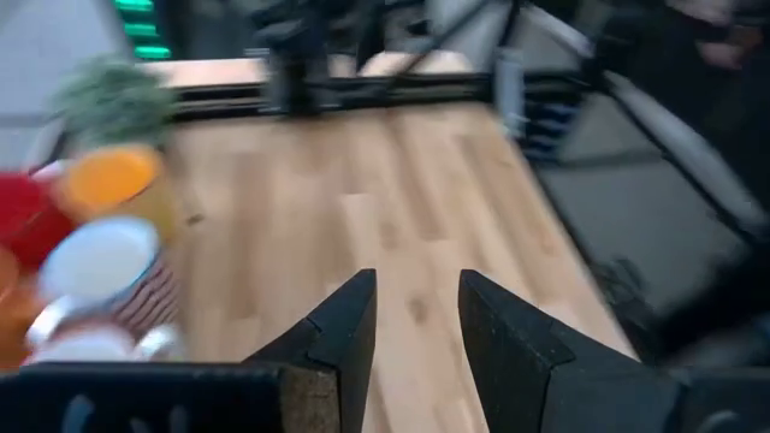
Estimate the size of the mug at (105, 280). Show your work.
Real size ≈ 9.8 cm
Opposite edges: (82, 227), (126, 328)
Apparent size = √((126 − 82)² + (328 − 227)²) = 110 px
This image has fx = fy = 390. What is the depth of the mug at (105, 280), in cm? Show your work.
Depth = focal length × real size / apparent size = 390 × 9.8 / 110 = 34.7 cm
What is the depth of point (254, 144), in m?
0.64
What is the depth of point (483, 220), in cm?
59.1
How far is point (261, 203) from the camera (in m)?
0.57
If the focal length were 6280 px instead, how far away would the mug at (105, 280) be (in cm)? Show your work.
Depth = focal length × real size / apparent size = 6280 × 9.8 / 110 = 559.5 cm
